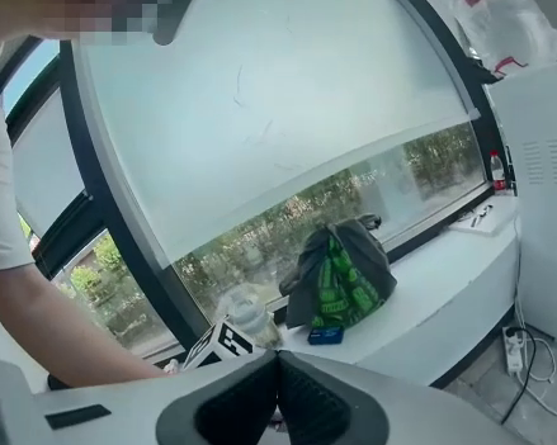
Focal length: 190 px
point [222, 166] or point [350, 231] in front ... Point [350, 231]
farther from viewpoint point [235, 244] vs point [344, 235] ... Point [235, 244]
point [319, 89] depth (from camera) ... 67 cm
direct distance point [235, 244]–point [319, 89] ... 66 cm
